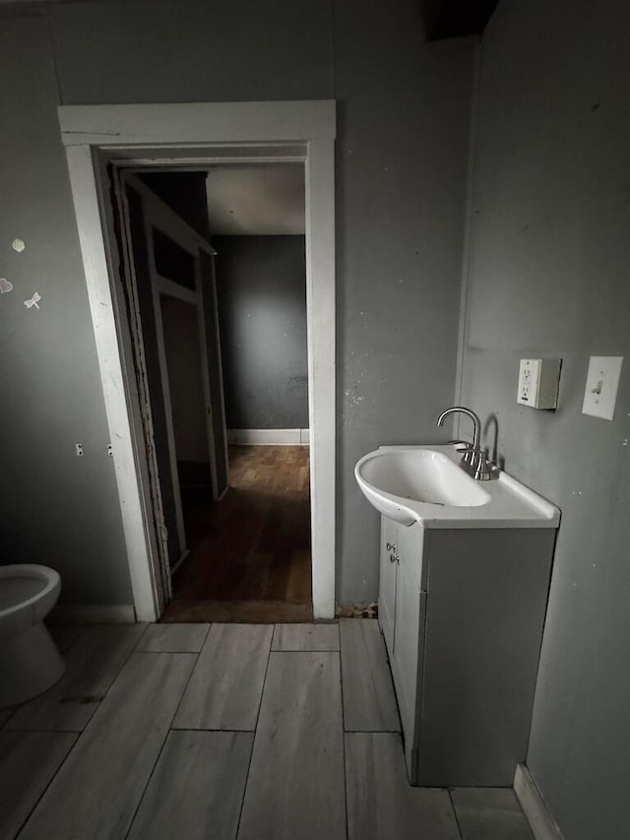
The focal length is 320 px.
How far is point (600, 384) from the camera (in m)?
0.677
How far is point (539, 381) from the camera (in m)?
0.823
